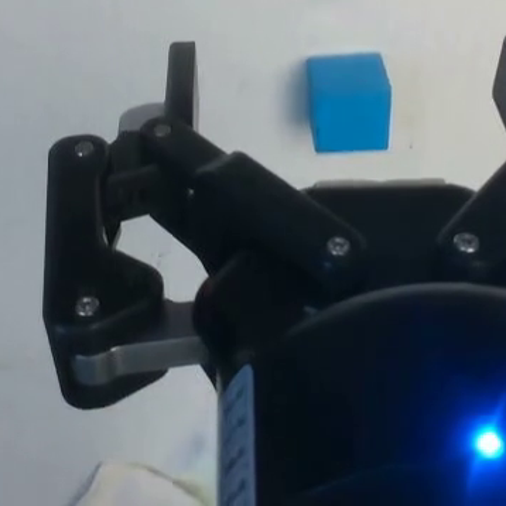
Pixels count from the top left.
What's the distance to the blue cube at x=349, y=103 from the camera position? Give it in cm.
roughly 55.8cm

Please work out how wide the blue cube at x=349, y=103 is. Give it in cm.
roughly 5.3cm

